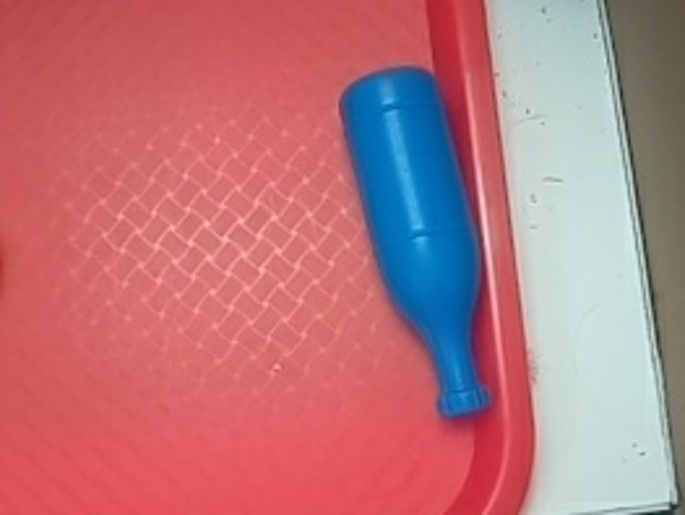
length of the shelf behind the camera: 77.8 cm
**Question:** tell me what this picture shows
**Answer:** a blue plastic bottle lies on its side along the edge of a red tray with a woven-looking pattern, which sits on a white surface.

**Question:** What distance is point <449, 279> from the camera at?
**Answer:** 27.4 centimeters

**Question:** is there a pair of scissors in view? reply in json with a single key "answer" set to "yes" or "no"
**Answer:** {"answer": "no"}

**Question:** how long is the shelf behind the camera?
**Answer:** 77.8 cm

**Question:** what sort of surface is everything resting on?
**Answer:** a red tray on a white surface

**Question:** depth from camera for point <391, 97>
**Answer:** 28.1 centimeters

